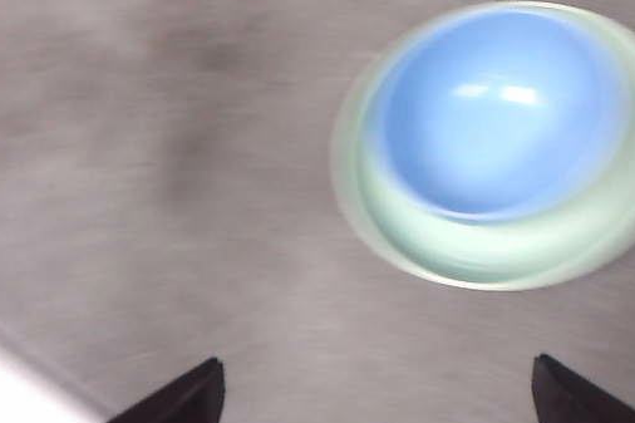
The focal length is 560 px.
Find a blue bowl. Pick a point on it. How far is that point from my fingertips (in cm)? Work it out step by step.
Where the fingertips would meet: at (382, 375), depth ≈ 12.3 cm
Blue bowl: at (497, 114), depth ≈ 37.9 cm
Forward = object depth - fingertip depth = 37.9 - 12.3 = 25.6 cm
Right of the fingertips ≈ 7.9 cm
Down from the fingertips ≈ -11.3 cm
Distance = √(forward² + right² + down²) = √(25.6² + 7.9² + (-11.3)²) = 29.1 cm
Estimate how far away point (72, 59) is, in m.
0.491
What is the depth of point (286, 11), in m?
0.454
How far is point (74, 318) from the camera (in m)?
0.400
